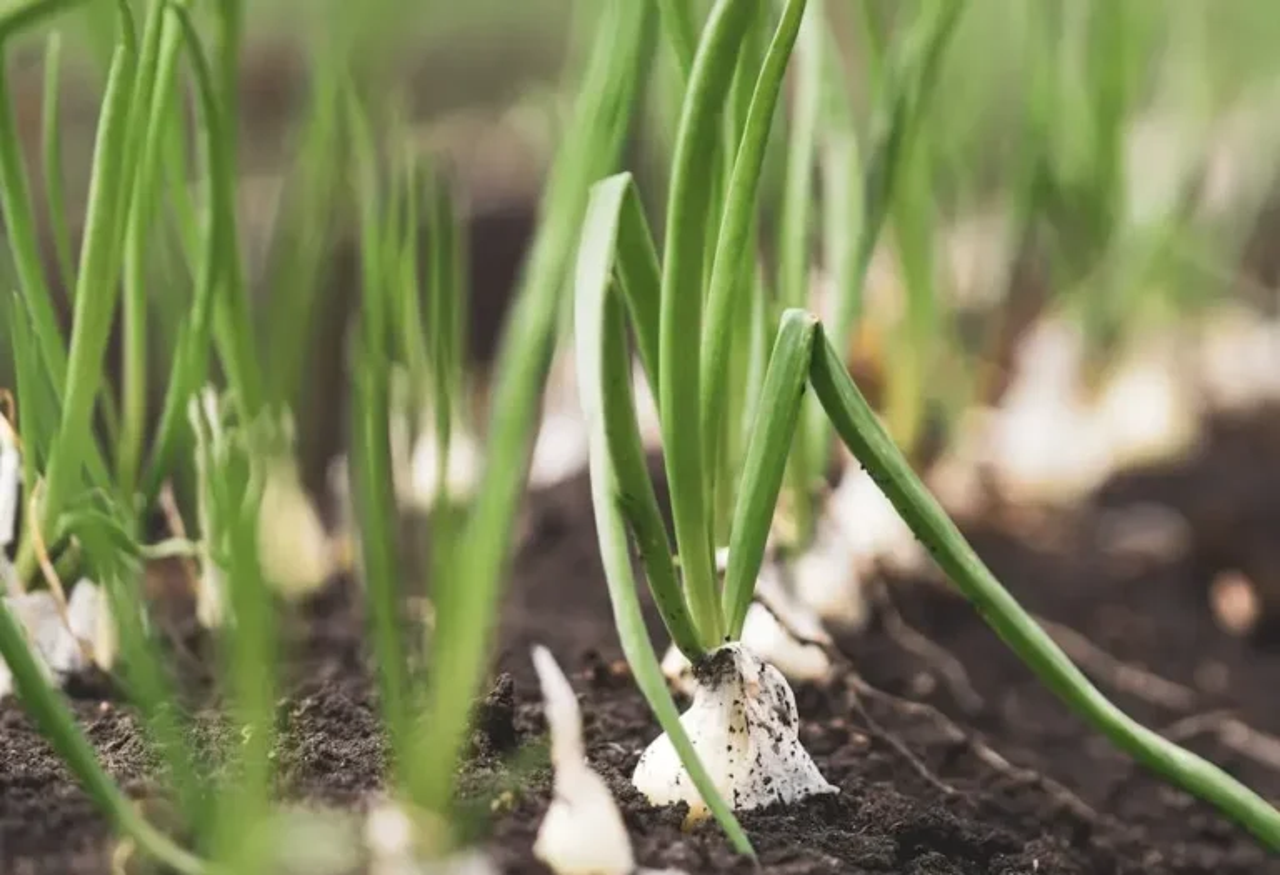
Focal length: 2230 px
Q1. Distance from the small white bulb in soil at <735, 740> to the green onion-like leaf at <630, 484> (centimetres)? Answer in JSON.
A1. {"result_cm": 5.3}

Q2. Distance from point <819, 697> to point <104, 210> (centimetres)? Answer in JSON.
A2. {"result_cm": 18.0}

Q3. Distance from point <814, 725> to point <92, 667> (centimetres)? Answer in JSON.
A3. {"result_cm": 15.0}

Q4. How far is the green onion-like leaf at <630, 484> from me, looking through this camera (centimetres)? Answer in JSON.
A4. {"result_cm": 38.4}

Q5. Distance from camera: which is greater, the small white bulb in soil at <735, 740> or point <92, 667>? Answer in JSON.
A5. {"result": "point <92, 667>"}

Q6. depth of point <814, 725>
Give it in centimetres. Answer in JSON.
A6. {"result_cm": 46.5}

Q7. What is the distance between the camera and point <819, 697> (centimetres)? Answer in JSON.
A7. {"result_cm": 47.7}

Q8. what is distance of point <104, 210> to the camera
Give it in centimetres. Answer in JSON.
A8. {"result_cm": 41.7}

